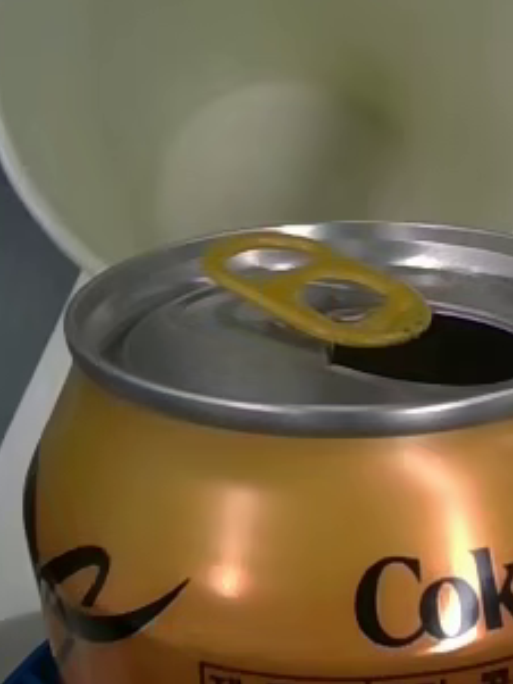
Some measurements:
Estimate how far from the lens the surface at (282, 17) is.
approximately 45.1 cm
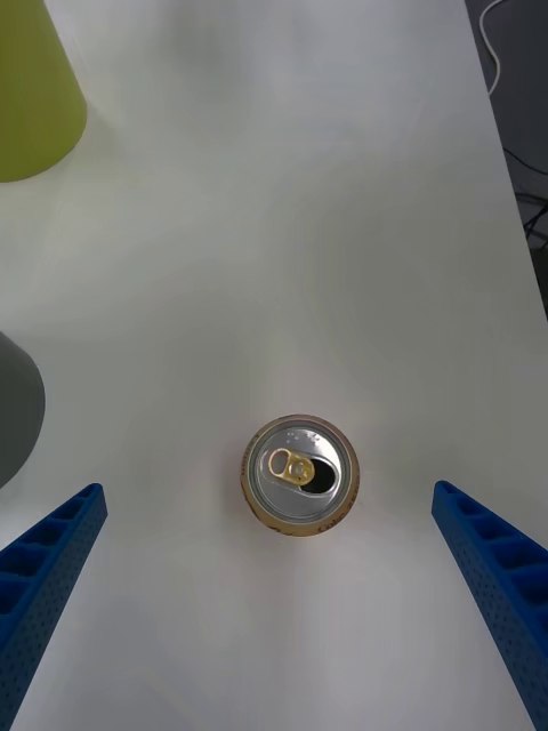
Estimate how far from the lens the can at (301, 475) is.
approximately 23.3 cm
